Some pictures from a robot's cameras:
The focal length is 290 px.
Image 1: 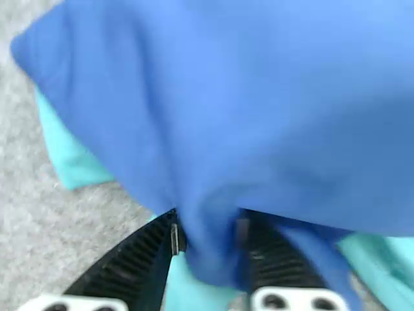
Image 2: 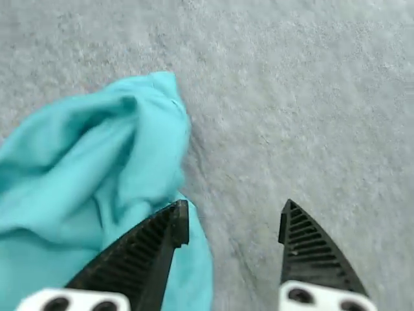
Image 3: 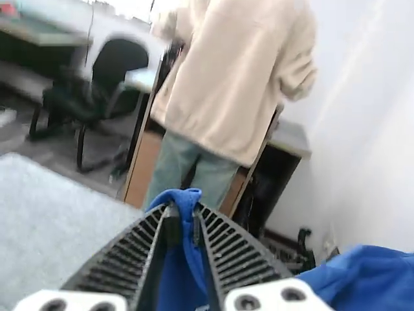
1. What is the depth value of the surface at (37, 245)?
Looks like 20.6 inches.
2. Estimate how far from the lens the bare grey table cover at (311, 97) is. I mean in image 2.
About 10.9 inches from the camera.
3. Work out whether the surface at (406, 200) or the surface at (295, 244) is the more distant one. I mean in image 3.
My answer is the surface at (295, 244).
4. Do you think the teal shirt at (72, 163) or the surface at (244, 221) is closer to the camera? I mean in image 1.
The nearer one is the surface at (244, 221).
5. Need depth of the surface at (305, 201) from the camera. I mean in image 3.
74.0 inches.
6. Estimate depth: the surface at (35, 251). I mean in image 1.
That's 6.3 inches.
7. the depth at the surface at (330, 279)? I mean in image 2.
Maybe 3.2 inches.
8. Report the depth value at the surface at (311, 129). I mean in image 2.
Roughly 10.8 inches from the viewpoint.
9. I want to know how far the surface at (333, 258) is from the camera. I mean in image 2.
About 3.6 inches.
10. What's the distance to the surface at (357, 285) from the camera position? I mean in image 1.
It's 6.7 inches away.
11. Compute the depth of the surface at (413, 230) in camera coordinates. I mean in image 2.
Around 11.4 inches.
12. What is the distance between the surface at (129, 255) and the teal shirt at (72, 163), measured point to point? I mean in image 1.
About 2.4 inches.
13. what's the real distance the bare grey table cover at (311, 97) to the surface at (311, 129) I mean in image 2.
Close to 1.2 inches.
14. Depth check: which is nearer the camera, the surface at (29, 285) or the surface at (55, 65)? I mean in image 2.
I'd say the surface at (29, 285).
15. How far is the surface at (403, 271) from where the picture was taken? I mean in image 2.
The surface at (403, 271) sits about 11.1 inches away.
